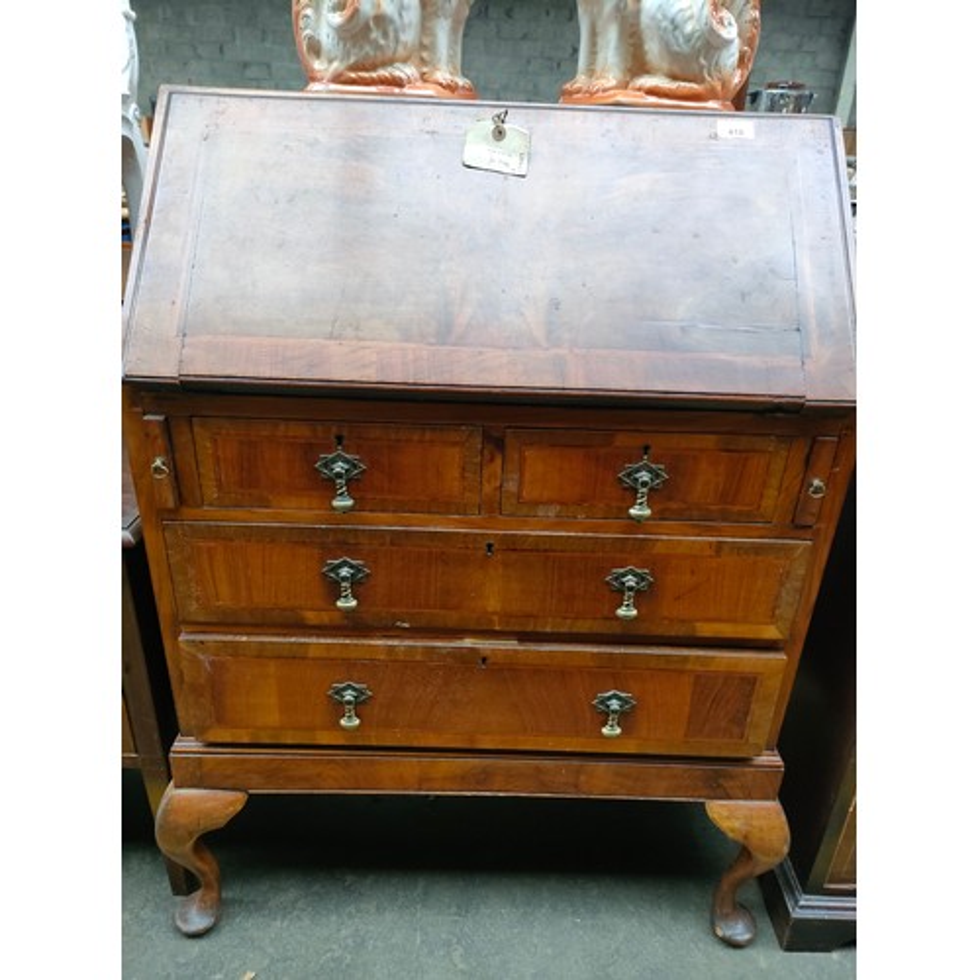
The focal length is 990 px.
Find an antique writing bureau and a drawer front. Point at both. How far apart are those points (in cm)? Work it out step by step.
Antique writing bureau: at (489, 447), depth ≈ 102.6 cm
Drawer front: at (483, 581), depth ≈ 108.5 cm
Gap in the image plane ≈ 14.4 cm
Depth gap = 108.5 − 102.6 = 5.9 cm
Straight-line distance = √(gap in the image plane² + depth gap²) = √(14.4² + 5.9²) = 15.6 cm
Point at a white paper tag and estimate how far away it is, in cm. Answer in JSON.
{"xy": [496, 147], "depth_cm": 108.5}
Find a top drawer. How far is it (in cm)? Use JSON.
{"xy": [651, 477], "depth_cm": 103.5}
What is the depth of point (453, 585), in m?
1.09
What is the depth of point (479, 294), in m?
1.04
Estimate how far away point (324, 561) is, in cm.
107.4
